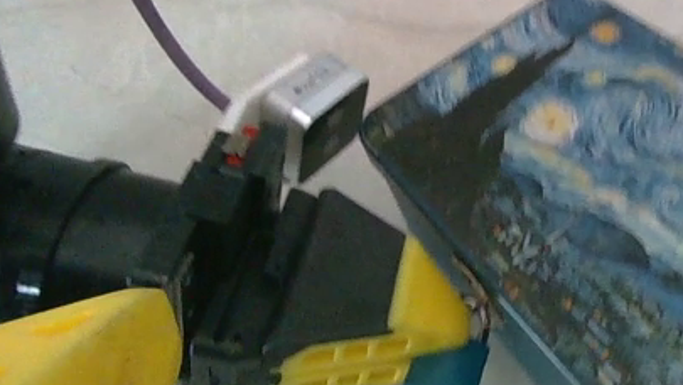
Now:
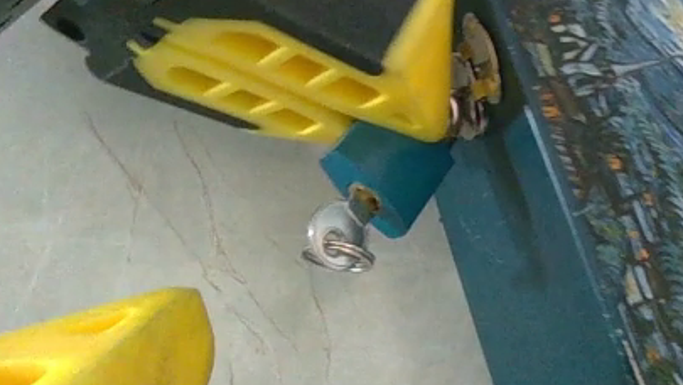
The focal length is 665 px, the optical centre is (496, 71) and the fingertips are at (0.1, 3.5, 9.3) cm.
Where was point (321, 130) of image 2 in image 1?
[401, 375]
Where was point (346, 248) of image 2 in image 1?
out of view
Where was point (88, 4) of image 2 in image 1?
[238, 382]
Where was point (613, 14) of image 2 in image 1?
[534, 205]
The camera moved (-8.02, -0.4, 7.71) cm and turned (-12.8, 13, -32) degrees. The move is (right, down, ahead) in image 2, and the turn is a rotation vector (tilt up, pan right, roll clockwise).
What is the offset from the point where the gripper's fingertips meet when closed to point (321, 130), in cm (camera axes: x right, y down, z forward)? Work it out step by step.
In image 1: (401, 375)
Lens distortion: small
Without the rotation = (401, 375) rotated by (12.8, -13, 32) degrees = (144, 96)
Disparity in x = 144 − 321 = -177 px
Pixels from centre = 144 − 496 = -352 px
Depth = (focal length × move right − pixels from centre × move ahead) / disparity = (665 × (-8.02) − (-352) × 7.71) / (-177) = (-5333.3 − (-2713.92)) / (-177) = -2619.38 / (-177) = 14.8 cm
Right of the camera = (x − centre x) × depth / focal length = (321 − 496) × 14.8 / 665 = -3.9 cm
Down from the camera = (y − centre y) × depth / focal length = (130 − 71) × 14.8 / 665 = 1.3 cm
Offset = (right, down, depth) − fingertips = (-3.9, 1.3, 14.8) − (0.1, 3.5, 9.3) = (-4.0, -2.2, 5.5) cm
Would closing now pinch that exact spot? no
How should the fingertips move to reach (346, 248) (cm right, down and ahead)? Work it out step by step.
In image 1: out of view, so can't triangulate
Estimated depth ≈ 13.3 cm
Right of the camera = (x − centre x) × depth / focal length = (346 − 496) × 13.3 / 665 = -3.0 cm
Down from the camera = (y − centre y) × depth / focal length = (248 − 71) × 13.3 / 665 = 3.5 cm
Offset = (right, down, depth) − fingertips = (-3.0, 3.5, 13.3) − (0.1, 3.5, 9.3) = (-3.1, 0.0, 4.0) cm
Would closing now pinch that exact spot? no
